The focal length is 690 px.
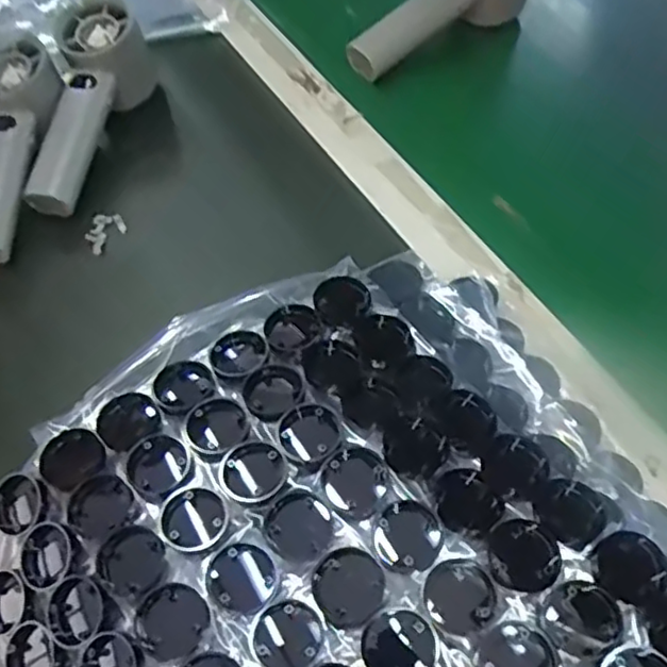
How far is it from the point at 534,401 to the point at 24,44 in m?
0.42

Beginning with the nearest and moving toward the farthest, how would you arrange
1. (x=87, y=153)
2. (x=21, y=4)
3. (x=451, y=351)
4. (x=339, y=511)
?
(x=339, y=511), (x=451, y=351), (x=87, y=153), (x=21, y=4)

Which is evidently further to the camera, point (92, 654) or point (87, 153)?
point (87, 153)

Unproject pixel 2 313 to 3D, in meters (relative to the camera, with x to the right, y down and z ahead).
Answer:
(-0.240, -0.014, 0.501)

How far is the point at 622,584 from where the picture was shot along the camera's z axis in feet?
0.91

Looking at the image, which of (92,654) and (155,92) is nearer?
(92,654)

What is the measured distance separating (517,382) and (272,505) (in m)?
0.14

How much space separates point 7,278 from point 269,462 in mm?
266

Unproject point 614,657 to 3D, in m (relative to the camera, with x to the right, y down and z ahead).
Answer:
(0.110, 0.127, 0.261)

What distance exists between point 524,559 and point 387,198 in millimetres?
259

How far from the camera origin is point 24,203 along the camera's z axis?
462 mm

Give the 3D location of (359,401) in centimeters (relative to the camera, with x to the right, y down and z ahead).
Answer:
(1.2, 3.3, 32.8)

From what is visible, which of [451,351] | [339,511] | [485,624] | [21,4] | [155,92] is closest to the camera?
[485,624]

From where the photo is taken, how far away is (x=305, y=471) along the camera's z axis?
306mm

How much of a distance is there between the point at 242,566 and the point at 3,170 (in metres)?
0.33

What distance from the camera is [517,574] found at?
27.8 cm

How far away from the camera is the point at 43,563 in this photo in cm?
30.7

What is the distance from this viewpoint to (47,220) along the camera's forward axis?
1.540 ft

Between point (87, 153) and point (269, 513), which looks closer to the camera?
point (269, 513)

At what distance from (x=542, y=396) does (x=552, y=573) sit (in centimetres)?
9.7

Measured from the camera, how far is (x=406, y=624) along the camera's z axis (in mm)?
269

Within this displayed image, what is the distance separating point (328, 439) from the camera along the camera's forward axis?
1.028 ft

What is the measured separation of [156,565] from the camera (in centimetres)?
28.8
